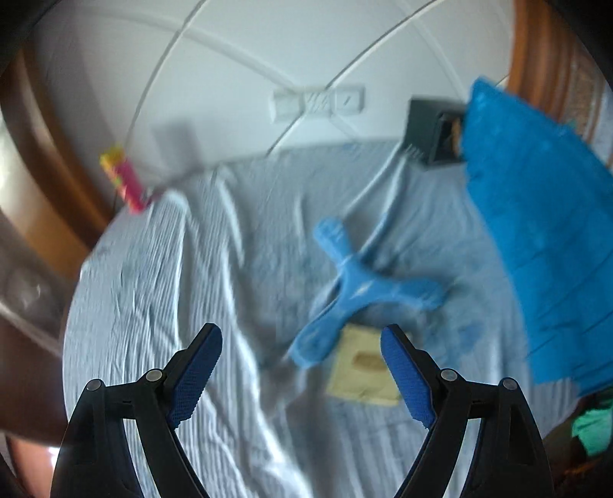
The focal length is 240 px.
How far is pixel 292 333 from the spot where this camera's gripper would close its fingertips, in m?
0.22

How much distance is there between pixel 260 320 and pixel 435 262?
1.056 ft

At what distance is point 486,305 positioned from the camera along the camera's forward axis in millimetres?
322

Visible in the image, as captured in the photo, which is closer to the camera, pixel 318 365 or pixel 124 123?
pixel 318 365

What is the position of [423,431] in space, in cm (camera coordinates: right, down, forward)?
(16.5, 23.2, 22.9)

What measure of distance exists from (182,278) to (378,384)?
379mm

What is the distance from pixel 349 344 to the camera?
311mm

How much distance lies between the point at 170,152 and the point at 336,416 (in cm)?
75.7

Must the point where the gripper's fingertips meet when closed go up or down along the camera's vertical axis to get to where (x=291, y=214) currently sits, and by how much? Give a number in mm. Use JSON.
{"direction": "up", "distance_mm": 130}

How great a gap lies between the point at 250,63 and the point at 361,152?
0.40 m

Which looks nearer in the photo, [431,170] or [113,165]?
[113,165]

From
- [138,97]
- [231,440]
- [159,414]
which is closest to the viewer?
[159,414]

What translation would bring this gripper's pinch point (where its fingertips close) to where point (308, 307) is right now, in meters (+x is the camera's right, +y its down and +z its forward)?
(0.010, 0.036, 0.229)

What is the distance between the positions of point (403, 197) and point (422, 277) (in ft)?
0.70

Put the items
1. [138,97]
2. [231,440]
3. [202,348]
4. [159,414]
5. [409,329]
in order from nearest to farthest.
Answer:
1. [159,414]
2. [202,348]
3. [231,440]
4. [409,329]
5. [138,97]

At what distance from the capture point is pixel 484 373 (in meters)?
0.26

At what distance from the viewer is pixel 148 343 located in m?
0.34

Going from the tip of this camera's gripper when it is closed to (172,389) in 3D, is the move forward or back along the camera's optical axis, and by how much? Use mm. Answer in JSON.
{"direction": "back", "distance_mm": 69}

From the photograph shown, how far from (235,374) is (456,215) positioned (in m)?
0.54

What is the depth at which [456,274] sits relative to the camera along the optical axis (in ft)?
1.20

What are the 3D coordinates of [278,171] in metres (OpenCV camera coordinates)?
(-0.063, -0.232, 0.583)

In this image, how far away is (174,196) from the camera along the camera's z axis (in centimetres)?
56.5

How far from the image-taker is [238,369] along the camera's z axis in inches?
12.14

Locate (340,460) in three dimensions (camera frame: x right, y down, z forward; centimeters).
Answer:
(4.9, 25.7, 22.2)

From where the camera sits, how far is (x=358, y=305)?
0.34 metres

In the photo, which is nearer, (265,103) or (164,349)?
(164,349)

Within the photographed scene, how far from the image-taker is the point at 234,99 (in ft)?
1.66
